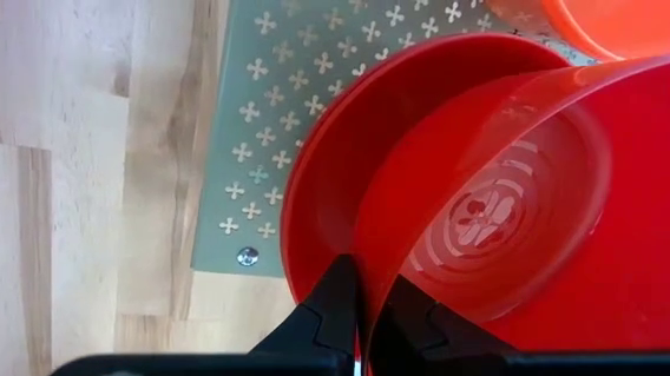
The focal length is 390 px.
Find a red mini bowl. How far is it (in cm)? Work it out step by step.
Position in the image: (452, 64)
Edge pixels: (281, 233), (505, 35)
Size in the image = sqrt((505 - 281)^2 + (233 - 35)^2) = 299 px
Physical size: about 9.0 cm
Distance from the camera = focal length * physical size / size in the image = 390 * 9.0 / 299 = 11.7 cm
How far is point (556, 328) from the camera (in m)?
0.14
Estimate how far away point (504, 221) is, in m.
0.14
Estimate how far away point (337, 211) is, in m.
0.13
